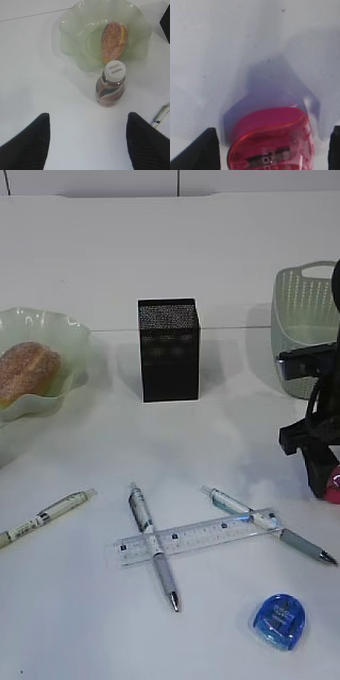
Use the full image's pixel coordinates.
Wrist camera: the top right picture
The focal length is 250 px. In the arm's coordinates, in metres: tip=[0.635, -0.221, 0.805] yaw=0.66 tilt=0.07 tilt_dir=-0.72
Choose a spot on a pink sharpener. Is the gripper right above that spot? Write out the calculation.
Pink sharpener: pixel (270, 154)
Going straight down, the gripper lands at: (273, 134)
Offset right in the picture: about -0.001 m
Offset up in the picture: about -0.004 m
Picture right, in the arm's axes = (cos(yaw), sin(yaw)) = (cos(0.66), sin(0.66)) = (0.790, 0.613)
Picture up, in the arm's axes = (-sin(yaw), cos(yaw)) = (-0.613, 0.790)
Move = offset right * picture right + offset up * picture up = -0.001 * (0.790, 0.613) + (-0.004) * (-0.613, 0.790) = (0.002, -0.004) m
Goal = tip + move = (0.635, -0.221) + (0.002, -0.004) = (0.637, -0.225) m
Distance to move = sqrt(0.002^2 + (-0.004)^2) = 0.004 m
Lined up (within 0.02 m)? 0.004 < 0.02, so yes
